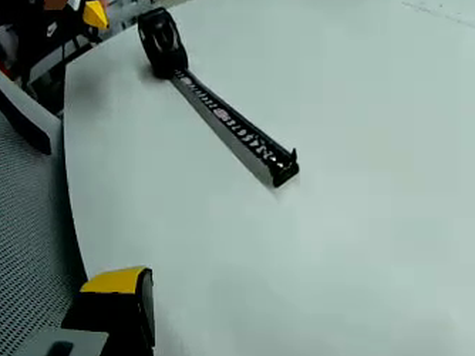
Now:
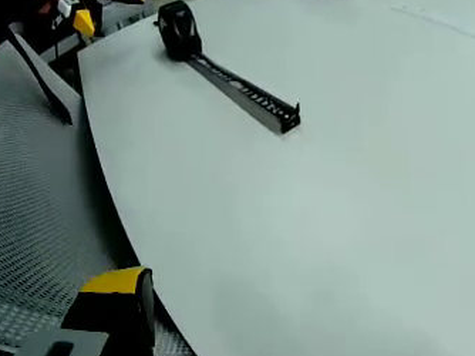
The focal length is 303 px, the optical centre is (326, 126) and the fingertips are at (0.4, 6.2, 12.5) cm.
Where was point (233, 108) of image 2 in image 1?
[218, 143]
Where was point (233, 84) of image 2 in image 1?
[218, 114]
